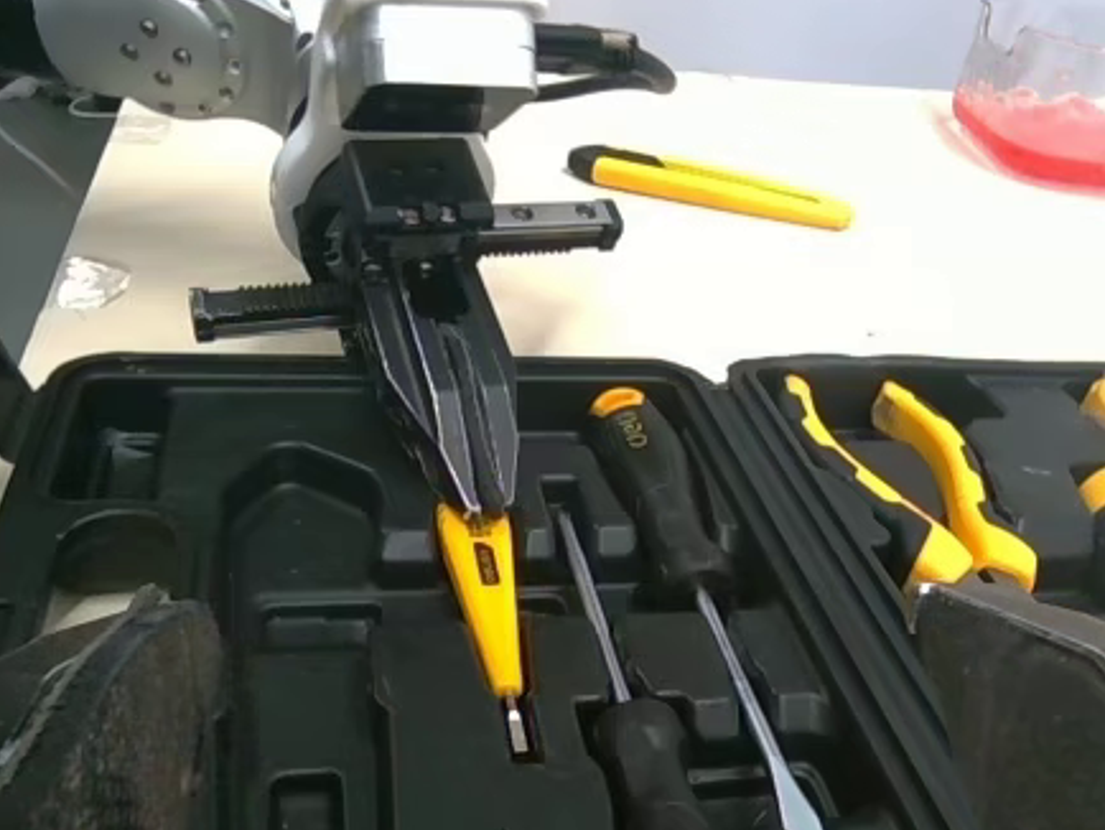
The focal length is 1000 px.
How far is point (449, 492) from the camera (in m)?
0.254
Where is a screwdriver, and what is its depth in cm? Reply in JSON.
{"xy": [632, 436], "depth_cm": 28.5}
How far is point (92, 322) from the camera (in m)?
0.354
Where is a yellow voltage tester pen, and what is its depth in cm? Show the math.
Pixel: (602, 166)
Endpoints: (568, 159), (850, 215)
Apparent span = sqrt((850 - 568)^2 + (215 - 159)^2) = 288 px
Real span ≈ 14.8 cm
Depth = focal length * real span / apparent span = 1000 * 14.8 / 288 = 51.4 cm
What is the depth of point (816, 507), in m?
0.266
